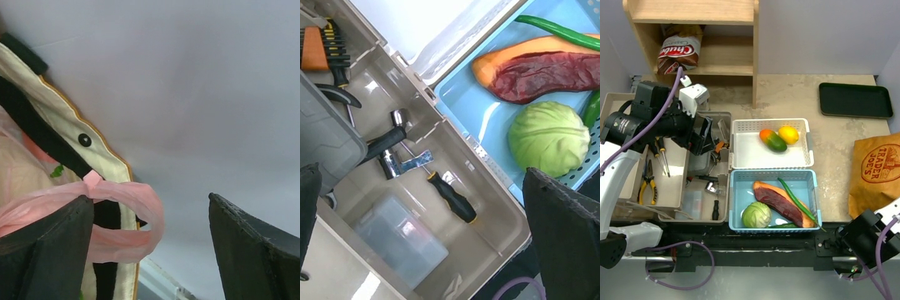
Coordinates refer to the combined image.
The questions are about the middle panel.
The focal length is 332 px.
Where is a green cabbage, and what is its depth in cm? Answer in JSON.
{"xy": [549, 138], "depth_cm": 39.6}
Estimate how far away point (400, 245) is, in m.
0.396
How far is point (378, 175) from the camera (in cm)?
42.6
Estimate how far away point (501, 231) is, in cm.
39.7
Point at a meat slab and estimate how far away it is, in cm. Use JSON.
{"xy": [563, 75], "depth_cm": 45.3}
